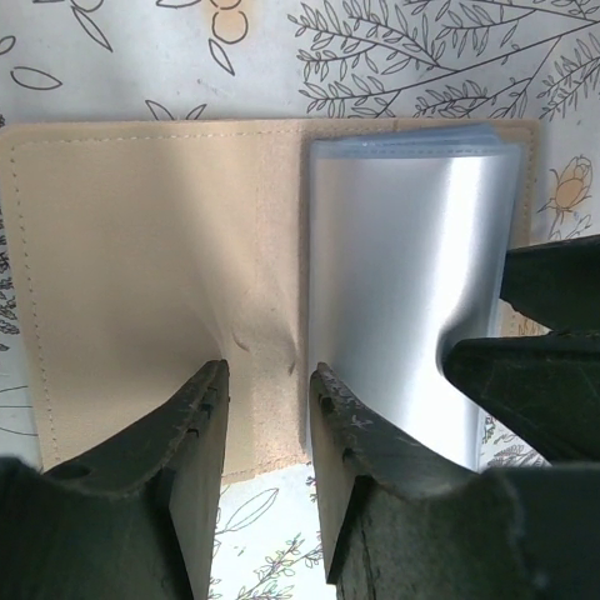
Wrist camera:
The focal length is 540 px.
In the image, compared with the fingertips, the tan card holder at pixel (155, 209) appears higher.
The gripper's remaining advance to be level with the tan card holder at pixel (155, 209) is 2.1 centimeters.
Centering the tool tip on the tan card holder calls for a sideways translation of 2.7 centimeters to the left.
